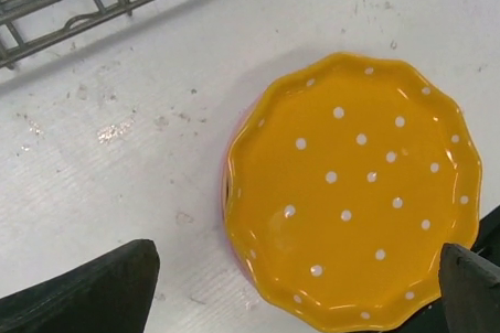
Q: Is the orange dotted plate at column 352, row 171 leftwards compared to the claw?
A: No.
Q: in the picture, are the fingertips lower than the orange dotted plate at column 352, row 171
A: Yes.
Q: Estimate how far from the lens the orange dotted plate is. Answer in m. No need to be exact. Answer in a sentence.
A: Judging by eye, the orange dotted plate is 0.35m from the camera.
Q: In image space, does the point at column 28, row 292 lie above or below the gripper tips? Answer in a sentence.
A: In the picture, the point at column 28, row 292 is below the gripper tips.
